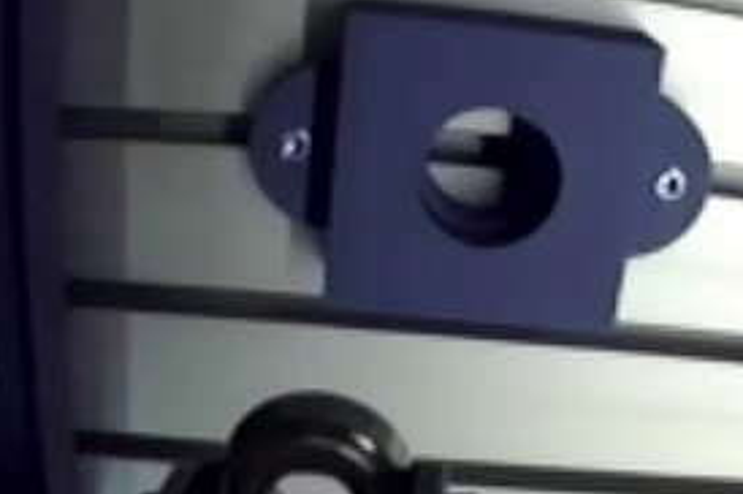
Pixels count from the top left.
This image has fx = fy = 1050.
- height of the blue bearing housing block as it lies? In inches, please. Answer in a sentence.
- It's 0.9 in tall.
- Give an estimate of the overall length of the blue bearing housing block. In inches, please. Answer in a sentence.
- It measures roughly 4.6 in.
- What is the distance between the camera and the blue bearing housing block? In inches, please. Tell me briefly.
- Roughly 9.6 in from the viewpoint.
